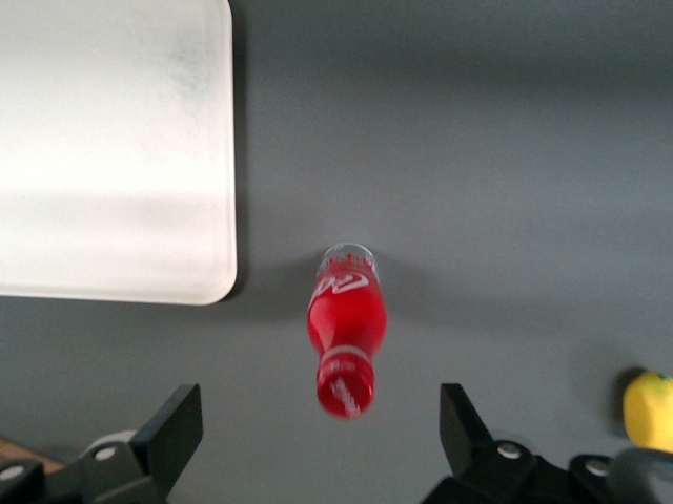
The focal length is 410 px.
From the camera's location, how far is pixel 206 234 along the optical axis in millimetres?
353

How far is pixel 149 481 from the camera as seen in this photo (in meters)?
0.08

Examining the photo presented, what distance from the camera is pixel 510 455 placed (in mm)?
92

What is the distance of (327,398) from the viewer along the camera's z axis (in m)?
0.19

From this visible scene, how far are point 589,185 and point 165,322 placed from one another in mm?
398

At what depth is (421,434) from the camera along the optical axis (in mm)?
411

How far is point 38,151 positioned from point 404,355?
1.200 feet

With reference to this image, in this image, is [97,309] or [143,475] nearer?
[143,475]

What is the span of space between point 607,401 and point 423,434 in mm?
186

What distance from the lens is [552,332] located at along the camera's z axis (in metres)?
0.38

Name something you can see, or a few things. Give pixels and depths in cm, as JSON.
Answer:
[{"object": "bottle", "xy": [344, 319], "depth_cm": 22.8}, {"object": "tray", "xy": [104, 158], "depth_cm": 33.6}]

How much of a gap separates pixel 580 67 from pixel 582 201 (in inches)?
4.24

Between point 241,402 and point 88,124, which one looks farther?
point 241,402

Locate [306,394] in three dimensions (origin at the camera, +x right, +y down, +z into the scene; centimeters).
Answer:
(-3.4, 14.0, 39.8)

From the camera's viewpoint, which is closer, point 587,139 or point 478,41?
point 478,41

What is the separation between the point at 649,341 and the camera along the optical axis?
1.259 ft

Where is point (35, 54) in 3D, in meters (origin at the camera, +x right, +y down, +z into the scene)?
(-0.240, -0.156, 0.314)

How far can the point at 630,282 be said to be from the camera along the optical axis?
36.8 cm
